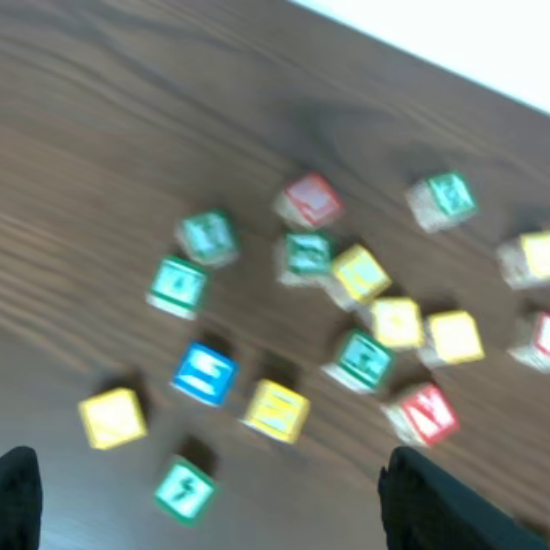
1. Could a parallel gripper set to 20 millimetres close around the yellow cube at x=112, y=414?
No.
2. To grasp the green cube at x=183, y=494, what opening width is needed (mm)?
30 millimetres.
